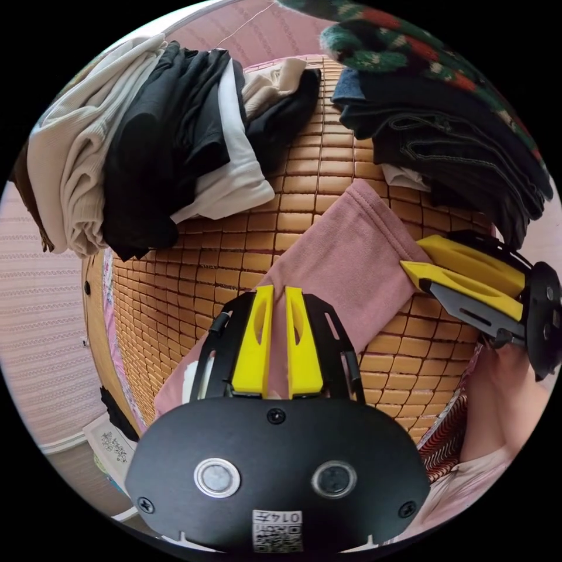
### How far back from the spot at pixel (384, 278) is the spot at pixel (147, 376) along the optical axis?
Options: 6.6 cm | 9.7 cm | 21.0 cm | 14.3 cm
21.0 cm

### How far back from the spot at pixel (247, 222) is the spot at pixel (167, 374) along the optical axis?
Options: 44.0 cm | 10.2 cm | 21.2 cm
10.2 cm

### Along the viewing direction, how far away is the spot at pixel (377, 183)?
Options: 8.2 cm | 16.8 cm | 11.7 cm
16.8 cm

### So how far is the spot at pixel (261, 268) from the spot at pixel (247, 222)?
Options: 7.4 cm | 4.6 cm | 19.2 cm | 11.9 cm
7.4 cm

### What depth does the camera see the spot at pixel (254, 246) at?
Options: 37.2 cm | 22.8 cm
22.8 cm

### How far away does the spot at pixel (261, 268) sit from the point where this was shot?
Options: 43.5 cm | 22.6 cm | 11.7 cm | 83.8 cm
22.6 cm

